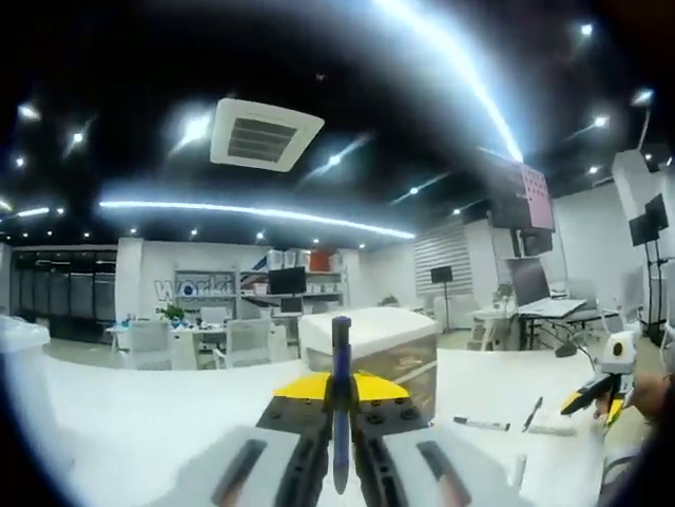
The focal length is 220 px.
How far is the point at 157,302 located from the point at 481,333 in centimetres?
584.8

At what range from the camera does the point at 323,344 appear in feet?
1.114

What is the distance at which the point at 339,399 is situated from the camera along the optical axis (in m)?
0.098

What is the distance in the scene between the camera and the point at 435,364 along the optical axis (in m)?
0.394

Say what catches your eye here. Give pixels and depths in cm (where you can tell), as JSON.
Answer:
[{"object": "white desk", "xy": [137, 423]}, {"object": "blue pen", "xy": [341, 407], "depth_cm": 9.7}]

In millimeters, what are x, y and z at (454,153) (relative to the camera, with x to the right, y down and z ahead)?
(1575, -1616, 2527)

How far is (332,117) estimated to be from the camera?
1965 mm

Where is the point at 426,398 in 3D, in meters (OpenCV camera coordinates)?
(0.171, 0.259, 0.369)

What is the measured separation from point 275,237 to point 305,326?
5123 mm

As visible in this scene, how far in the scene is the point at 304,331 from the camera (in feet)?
1.300

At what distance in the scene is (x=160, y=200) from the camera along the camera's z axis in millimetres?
2618

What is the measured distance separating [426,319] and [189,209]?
433.8cm

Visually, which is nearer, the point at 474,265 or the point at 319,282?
the point at 474,265

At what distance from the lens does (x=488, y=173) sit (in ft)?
2.297

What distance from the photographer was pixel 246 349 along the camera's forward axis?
1.766 meters

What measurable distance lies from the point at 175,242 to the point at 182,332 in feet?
10.590

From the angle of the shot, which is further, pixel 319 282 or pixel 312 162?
pixel 319 282

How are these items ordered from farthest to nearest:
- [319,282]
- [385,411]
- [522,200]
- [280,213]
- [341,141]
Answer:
[319,282], [280,213], [341,141], [522,200], [385,411]
